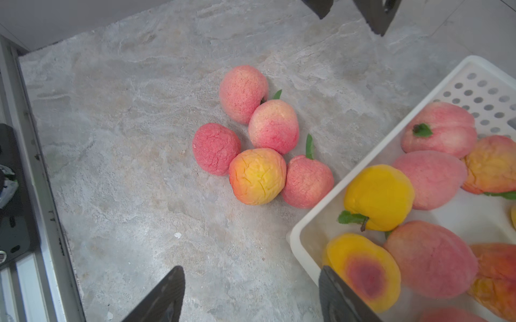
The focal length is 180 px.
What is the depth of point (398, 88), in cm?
32.5
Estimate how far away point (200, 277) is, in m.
0.228
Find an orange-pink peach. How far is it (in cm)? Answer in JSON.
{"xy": [244, 86], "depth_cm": 24.2}
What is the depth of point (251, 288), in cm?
22.5
